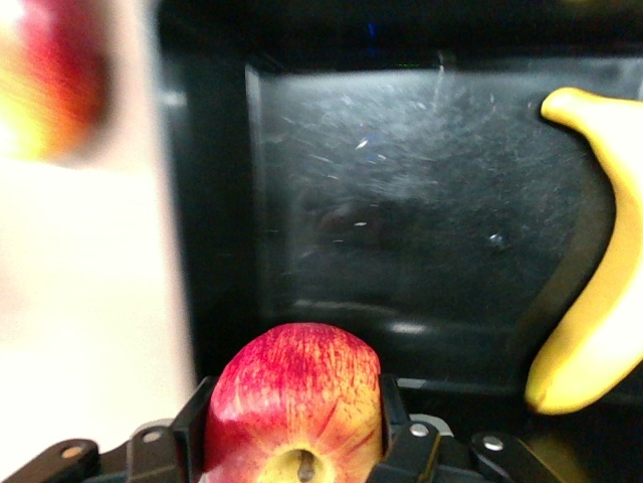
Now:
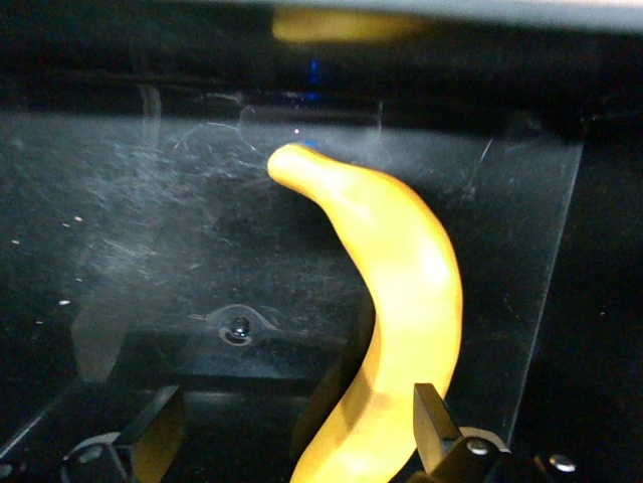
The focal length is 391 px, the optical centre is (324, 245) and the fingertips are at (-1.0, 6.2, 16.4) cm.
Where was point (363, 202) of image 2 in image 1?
[630, 127]
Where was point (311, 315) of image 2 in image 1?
[555, 231]
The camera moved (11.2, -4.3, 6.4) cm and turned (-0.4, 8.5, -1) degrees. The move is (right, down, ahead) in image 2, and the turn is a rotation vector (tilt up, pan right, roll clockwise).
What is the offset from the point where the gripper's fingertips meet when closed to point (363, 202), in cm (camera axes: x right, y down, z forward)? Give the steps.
Same point in image 1: (630, 127)
Lens distortion: small
Corrected for the turn = (630, 127) rotated by (0.4, -8.5, 1) degrees = (548, 140)
Shift in x = 548 - 363 = 185 px
Pixels from centre = 548 - 324 = 224 px
Depth = (focal length × move right - pixels from centre × move ahead) / shift = (391 × 11.2 - 224 × 6.4) / 185 = (4379.2 - 1433.6) / 185 = 2945.6 / 185 = 15.9 cm
Right of the camera = (x - centre x) × depth / focal length = (363 - 324) × 15.9 / 391 = 1.6 cm
Down from the camera = (y - centre y) × depth / focal length = (202 - 245) × 15.9 / 391 = -1.7 cm
From the fingertips = (right, down, depth) - fingertips = (1.6, -1.7, 15.9) - (-1.0, 6.2, 16.4) = (2.6, -7.9, -0.5) cm
Between the fingers? no
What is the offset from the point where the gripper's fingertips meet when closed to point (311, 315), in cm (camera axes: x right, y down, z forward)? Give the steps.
Same point in image 1: (555, 231)
Lens distortion: small
Corrected for the turn = (555, 231) rotated by (0.4, -8.5, 1) degrees = (483, 233)
Shift in x = 483 - 311 = 172 px
Pixels from centre = 483 - 324 = 159 px
Depth = (focal length × move right - pixels from centre × move ahead) / shift = (391 × 11.2 - 159 × 6.4) / 172 = (4379.2 - 1017.6) / 172 = 3361.6 / 172 = 19.5 cm
Right of the camera = (x - centre x) × depth / focal length = (311 - 324) × 19.5 / 391 = -0.6 cm
Down from the camera = (y - centre y) × depth / focal length = (315 - 245) × 19.5 / 391 = 3.5 cm
From the fingertips = (right, down, depth) - fingertips = (-0.6, 3.5, 19.5) - (-1.0, 6.2, 16.4) = (0.4, -2.7, 3.1) cm
Between the fingers? no
